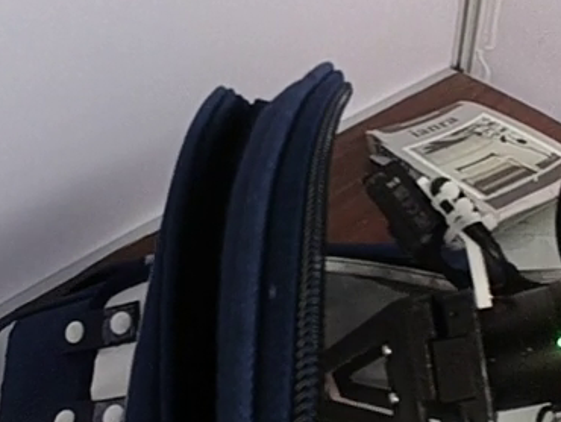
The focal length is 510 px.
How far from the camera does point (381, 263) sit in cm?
31.7

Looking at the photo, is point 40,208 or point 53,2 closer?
point 53,2

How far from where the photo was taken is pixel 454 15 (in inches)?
30.68

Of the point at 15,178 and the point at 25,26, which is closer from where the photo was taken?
the point at 25,26

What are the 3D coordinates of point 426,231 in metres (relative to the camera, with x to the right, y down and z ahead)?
(0.075, 0.010, 0.253)

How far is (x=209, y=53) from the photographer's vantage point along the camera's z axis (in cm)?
52.3

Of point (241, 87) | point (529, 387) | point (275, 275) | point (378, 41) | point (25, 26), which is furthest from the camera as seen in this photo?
point (378, 41)

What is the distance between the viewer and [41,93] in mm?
422

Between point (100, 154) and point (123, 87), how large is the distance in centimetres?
7.3

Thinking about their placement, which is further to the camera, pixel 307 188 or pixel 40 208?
pixel 40 208

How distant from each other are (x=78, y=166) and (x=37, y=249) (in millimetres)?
104

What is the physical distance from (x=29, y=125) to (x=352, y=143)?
0.41 meters

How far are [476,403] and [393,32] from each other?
2.033ft

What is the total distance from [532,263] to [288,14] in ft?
1.24

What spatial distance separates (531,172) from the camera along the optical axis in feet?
1.61

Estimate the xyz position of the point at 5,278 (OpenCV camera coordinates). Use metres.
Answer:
(-0.295, 0.072, 0.490)

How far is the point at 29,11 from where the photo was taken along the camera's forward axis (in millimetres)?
376

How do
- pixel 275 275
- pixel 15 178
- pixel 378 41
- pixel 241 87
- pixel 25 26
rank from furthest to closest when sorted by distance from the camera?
pixel 378 41
pixel 241 87
pixel 15 178
pixel 25 26
pixel 275 275

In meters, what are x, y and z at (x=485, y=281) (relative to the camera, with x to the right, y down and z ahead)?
(0.101, 0.034, 0.236)

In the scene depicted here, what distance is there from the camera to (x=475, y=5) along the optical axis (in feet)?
2.54

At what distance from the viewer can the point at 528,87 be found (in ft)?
2.59

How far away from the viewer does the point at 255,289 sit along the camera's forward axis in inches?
2.89

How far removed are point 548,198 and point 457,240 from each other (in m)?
0.27
